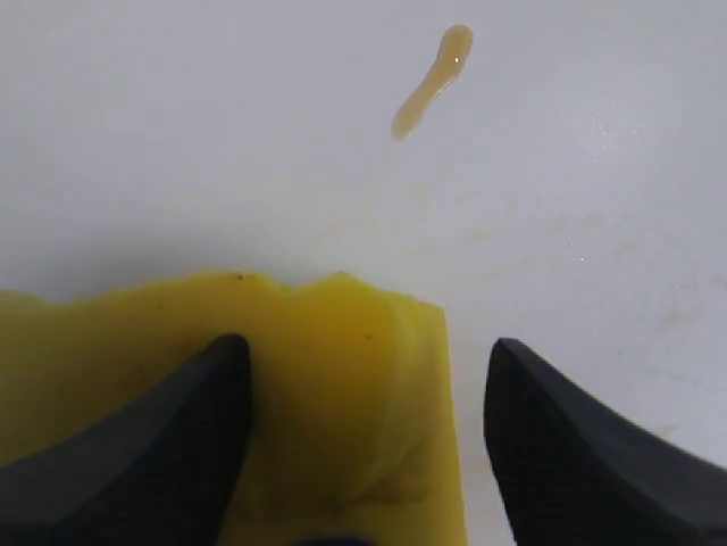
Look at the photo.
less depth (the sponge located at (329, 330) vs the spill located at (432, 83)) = sponge
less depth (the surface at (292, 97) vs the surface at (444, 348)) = surface at (444, 348)
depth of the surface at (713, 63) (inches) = 7.0
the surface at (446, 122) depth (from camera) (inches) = 7.3
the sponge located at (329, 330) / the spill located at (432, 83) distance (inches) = 4.1
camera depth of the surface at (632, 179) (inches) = 6.8
